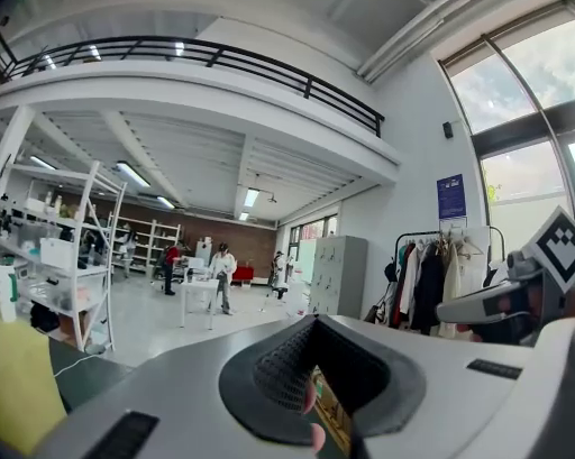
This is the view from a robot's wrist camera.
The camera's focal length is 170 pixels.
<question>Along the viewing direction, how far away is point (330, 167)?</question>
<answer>roughly 2558 millimeters</answer>
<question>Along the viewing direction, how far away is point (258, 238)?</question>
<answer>roughly 5996 millimeters</answer>
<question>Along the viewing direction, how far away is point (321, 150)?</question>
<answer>roughly 1794 millimeters</answer>
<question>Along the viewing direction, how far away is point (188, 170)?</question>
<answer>roughly 3291 millimeters</answer>
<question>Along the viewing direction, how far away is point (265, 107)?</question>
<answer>roughly 1526 millimeters</answer>
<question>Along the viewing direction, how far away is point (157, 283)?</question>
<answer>roughly 4624 millimeters</answer>
